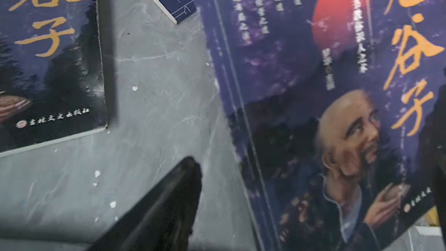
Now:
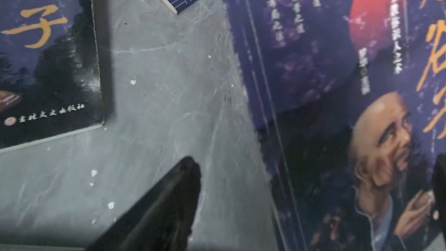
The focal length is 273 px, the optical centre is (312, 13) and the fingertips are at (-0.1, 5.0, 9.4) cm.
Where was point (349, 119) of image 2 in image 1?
[315, 112]
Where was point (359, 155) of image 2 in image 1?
[326, 145]
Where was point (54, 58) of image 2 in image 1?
[62, 66]
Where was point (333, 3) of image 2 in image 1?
[296, 8]
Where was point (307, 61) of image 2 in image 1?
[272, 58]
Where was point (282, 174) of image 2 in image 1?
[251, 157]
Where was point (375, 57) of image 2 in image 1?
[339, 57]
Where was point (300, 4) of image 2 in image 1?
[264, 8]
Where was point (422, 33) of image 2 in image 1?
[388, 36]
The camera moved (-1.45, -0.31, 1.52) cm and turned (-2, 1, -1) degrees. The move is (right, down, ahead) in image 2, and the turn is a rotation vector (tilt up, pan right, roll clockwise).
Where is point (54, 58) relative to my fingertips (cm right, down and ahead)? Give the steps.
In image 1: (62, 66)
Lens distortion: small
With the camera's turn undone = (62, 66) rotated by (2, -1, 1) degrees = (54, 53)
Parallax in y = 53 − 58 = -5 px, too small to triangulate
Estimated depth ≈ 21.6 cm
Right of the camera ≈ -20.6 cm
Down from the camera ≈ 3.4 cm
Offset = (right, down, depth) − fingertips = (-20.6, 3.4, 21.6) − (-0.1, 5.0, 9.4) = (-20.5, -1.6, 12.2) cm
Between the fingers? no
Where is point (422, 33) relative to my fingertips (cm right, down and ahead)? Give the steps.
In image 1: (388, 36)
Lens distortion: small
With the camera's turn undone = (388, 36) rotated by (2, -1, 1) degrees = (382, 28)
Parallax in x = 382 − 422 = -40 px
Pixels from centre = 382 − 312 = 70 px
Depth = (focal length × move right − pixels from centre × move ahead) ÷ parallax = (273 × (-1.45) − 70 × 1.52) ÷ (-40) = (-395.85 − 106.4) ÷ (-40) = -502.25 ÷ (-40) = 12.6 cm
Right of the camera = (x − centre x) × depth ÷ focal length = (422 − 312) × 12.6 ÷ 273 = 5.1 cm
Down from the camera = (y − centre y) × depth ÷ focal length = (33 − 13) × 12.6 ÷ 273 = 0.9 cm
Offset = (right, down, depth) − fingertips = (5.1, 0.9, 12.6) − (-0.1, 5.0, 9.4) = (5.2, -4.1, 3.2) cm
Between the fingers? no
